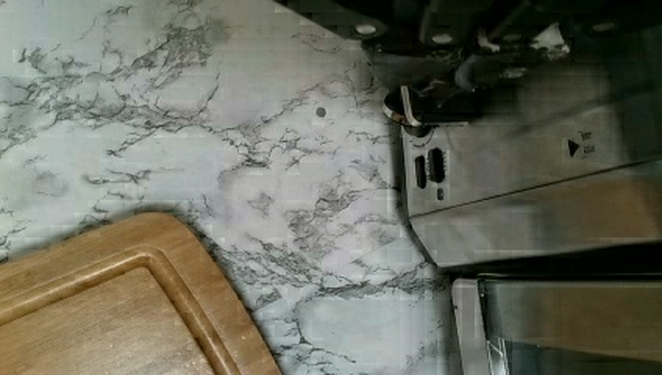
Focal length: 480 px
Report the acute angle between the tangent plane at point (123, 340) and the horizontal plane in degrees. 1
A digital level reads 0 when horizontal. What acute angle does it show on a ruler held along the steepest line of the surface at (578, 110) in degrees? 79
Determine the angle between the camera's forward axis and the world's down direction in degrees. 19
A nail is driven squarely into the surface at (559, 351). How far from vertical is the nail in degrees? 83
